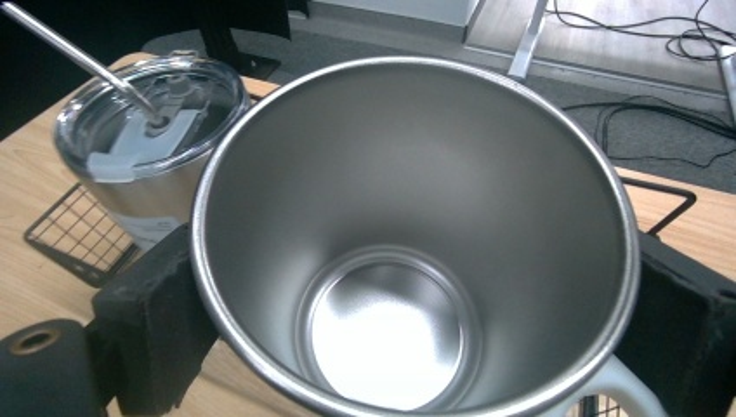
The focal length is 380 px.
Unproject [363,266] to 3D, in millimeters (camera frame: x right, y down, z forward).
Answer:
(-1, 19, 121)

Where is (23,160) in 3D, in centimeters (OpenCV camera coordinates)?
(-36.8, -5.1, 40.0)

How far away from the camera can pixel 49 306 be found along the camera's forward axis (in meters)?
0.296

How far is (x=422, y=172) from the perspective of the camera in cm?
10.1

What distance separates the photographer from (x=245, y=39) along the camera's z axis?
5.629 ft

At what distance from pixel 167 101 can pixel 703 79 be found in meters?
1.932

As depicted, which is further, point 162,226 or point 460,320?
point 162,226

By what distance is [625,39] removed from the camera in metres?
1.632

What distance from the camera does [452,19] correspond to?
162.1 cm

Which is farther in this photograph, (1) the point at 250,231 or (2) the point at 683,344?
(1) the point at 250,231

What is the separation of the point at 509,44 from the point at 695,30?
0.836m

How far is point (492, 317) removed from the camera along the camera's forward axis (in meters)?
0.099

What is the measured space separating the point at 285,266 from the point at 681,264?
0.083 meters

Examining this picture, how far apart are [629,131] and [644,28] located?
708 mm

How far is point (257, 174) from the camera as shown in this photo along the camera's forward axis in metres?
0.084

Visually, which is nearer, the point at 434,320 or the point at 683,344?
the point at 683,344

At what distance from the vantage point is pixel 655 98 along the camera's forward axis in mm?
1415

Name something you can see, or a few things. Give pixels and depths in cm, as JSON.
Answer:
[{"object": "mug", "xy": [417, 242], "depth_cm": 11.6}, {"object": "tumbler", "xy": [146, 157], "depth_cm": 15.8}]
